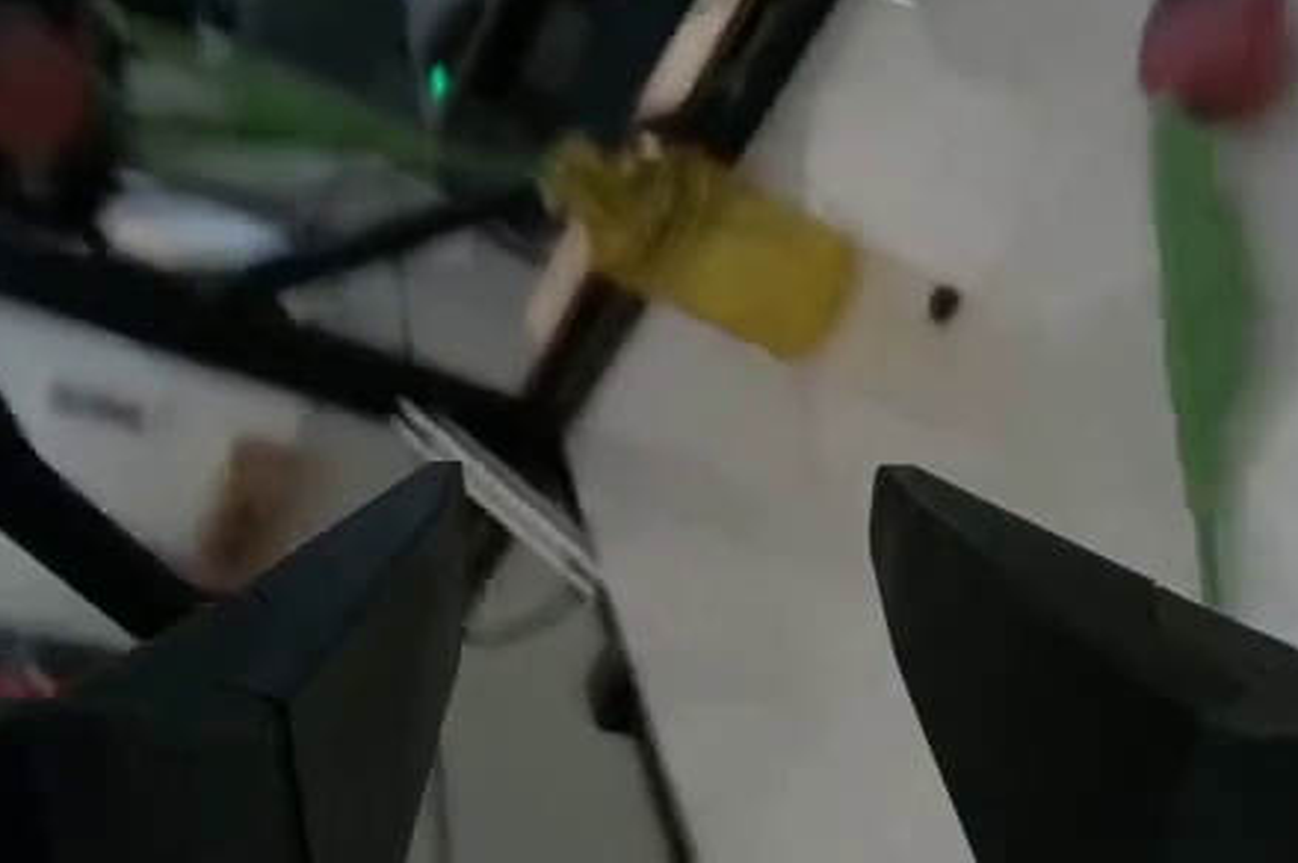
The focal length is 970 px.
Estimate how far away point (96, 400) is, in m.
5.245
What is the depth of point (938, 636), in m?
0.089
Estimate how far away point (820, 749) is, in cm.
33.3
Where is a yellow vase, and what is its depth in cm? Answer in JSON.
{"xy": [702, 243], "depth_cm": 36.3}
